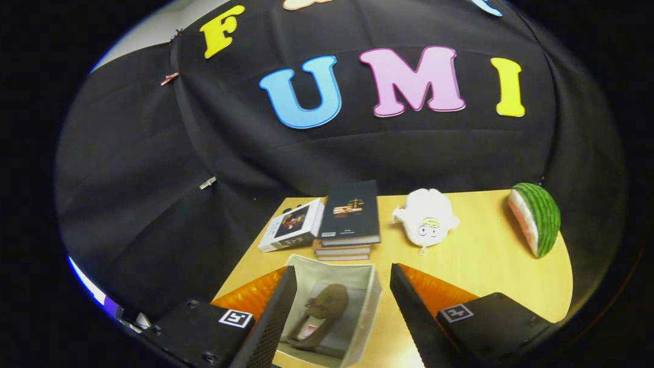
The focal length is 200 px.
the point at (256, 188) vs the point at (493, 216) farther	the point at (256, 188)
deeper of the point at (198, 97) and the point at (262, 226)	the point at (262, 226)
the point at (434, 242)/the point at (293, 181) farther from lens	the point at (293, 181)
